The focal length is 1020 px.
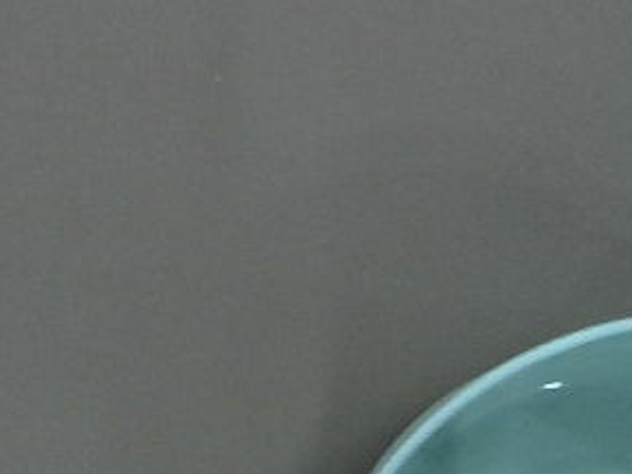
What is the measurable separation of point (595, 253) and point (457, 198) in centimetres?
2.9

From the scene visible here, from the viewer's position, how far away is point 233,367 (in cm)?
18.8

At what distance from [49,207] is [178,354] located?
0.035 metres

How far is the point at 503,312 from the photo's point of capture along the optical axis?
0.632 feet

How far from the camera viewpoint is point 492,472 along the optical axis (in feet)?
0.611

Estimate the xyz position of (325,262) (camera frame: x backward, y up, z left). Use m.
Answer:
(-0.189, -0.005, -0.002)

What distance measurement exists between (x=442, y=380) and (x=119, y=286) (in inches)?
2.44

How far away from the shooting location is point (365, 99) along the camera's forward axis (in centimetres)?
18.9

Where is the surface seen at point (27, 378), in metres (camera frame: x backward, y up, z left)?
(-0.185, -0.025, 0.052)

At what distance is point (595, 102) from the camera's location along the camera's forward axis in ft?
0.634

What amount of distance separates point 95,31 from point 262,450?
82 millimetres

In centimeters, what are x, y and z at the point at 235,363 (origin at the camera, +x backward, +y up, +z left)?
(-18.8, -2.3, 1.5)

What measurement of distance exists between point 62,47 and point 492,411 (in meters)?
0.102

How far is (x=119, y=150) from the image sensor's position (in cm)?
18.5

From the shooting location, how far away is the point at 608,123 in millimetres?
194

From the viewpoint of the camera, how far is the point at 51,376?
0.607 ft

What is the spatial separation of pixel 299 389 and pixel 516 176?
2.24 inches

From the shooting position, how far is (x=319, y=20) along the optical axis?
0.617ft
